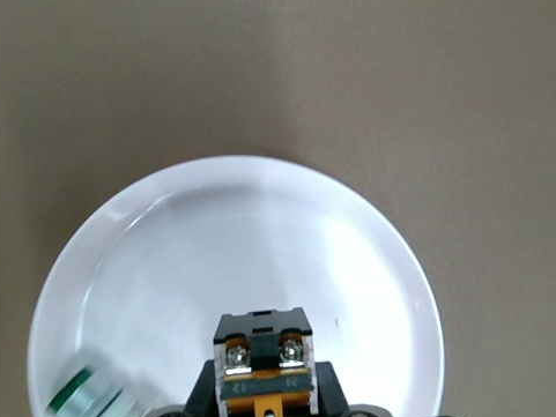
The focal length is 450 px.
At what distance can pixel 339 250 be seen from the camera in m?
0.206

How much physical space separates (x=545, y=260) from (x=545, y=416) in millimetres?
78

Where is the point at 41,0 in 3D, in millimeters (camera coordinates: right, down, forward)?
(-113, -99, 220)

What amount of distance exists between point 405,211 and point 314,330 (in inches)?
2.82

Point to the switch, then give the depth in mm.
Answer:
(261, 360), 122 mm

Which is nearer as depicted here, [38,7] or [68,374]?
[68,374]

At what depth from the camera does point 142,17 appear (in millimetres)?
219

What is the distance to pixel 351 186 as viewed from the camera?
215mm

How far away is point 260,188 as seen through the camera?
0.204 metres

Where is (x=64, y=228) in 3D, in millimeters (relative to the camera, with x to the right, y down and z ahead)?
(-101, 9, 217)

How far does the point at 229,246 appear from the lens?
207 millimetres

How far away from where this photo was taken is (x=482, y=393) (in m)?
0.212

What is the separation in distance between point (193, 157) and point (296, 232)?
0.200 feet

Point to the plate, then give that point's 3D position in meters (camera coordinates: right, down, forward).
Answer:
(273,244), at (-0.002, 0.017, 0.207)

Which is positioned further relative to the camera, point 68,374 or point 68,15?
point 68,15

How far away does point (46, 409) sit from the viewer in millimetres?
191

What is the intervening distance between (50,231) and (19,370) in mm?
68

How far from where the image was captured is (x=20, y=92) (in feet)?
0.720
